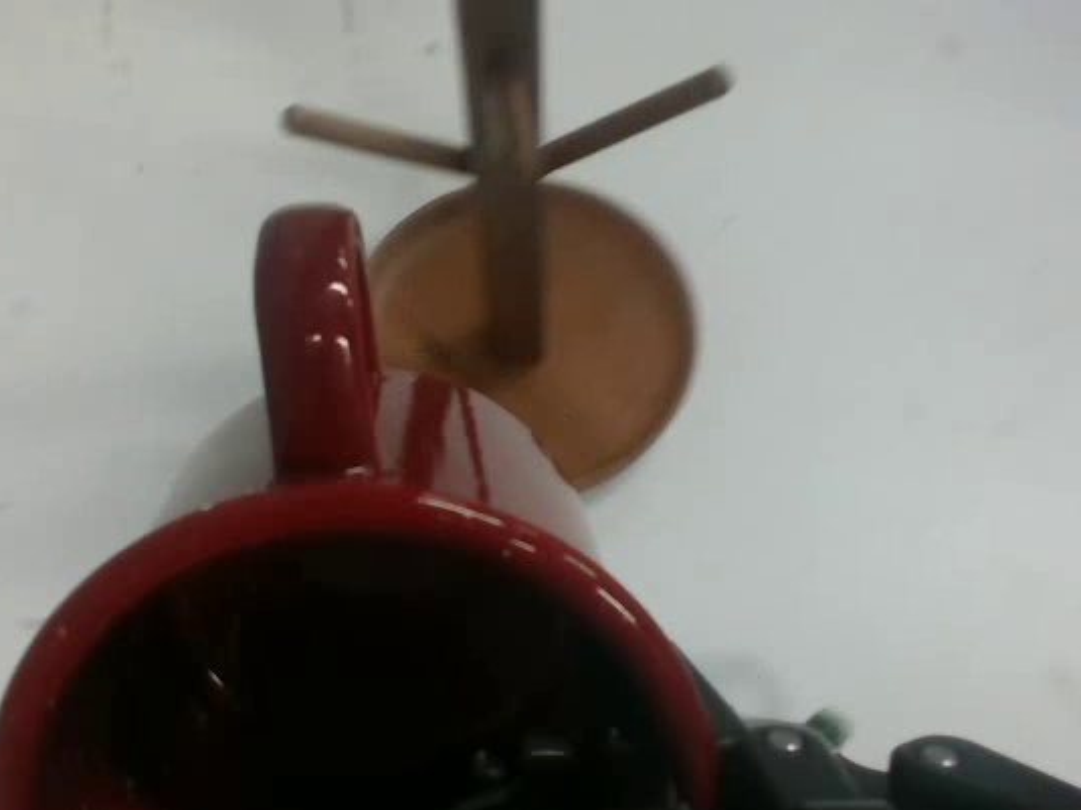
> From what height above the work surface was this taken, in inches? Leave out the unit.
18.9
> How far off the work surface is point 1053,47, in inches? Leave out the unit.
0.0
